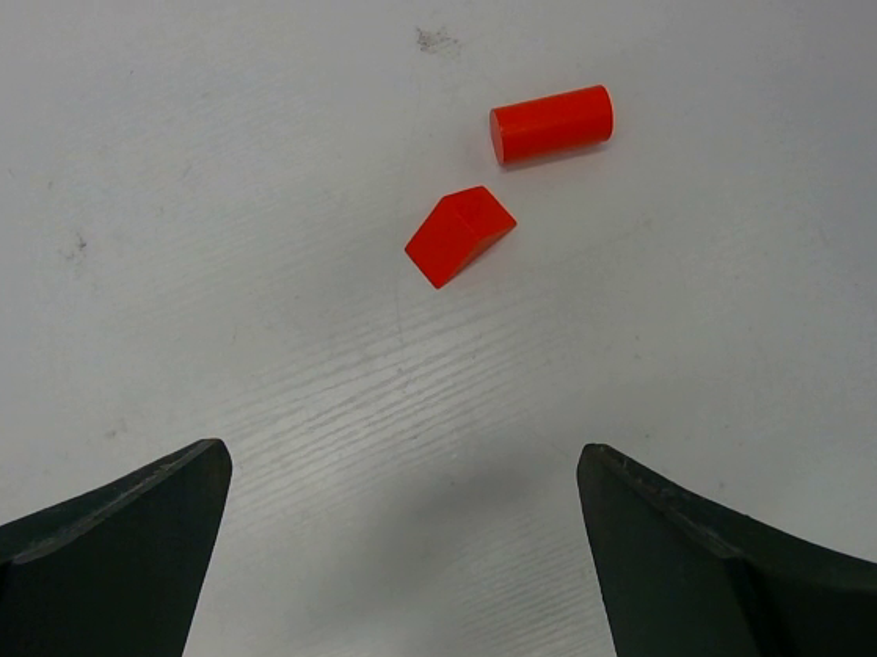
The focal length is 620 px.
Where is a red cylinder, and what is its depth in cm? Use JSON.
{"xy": [553, 124], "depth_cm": 26.3}
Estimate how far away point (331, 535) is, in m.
0.270
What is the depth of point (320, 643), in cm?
26.6
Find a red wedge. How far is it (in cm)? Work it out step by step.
Pixel: (460, 235)
Opposite edges: (416, 264), (496, 198)
Span in pixels = √((496 - 416)² + (264 - 198)²) = 104 px
Actual span ≈ 4.6 cm
Depth = focal length · actual span / span in pixels = 620 · 4.6 / 104 = 27.4 cm
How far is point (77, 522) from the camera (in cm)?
9.2
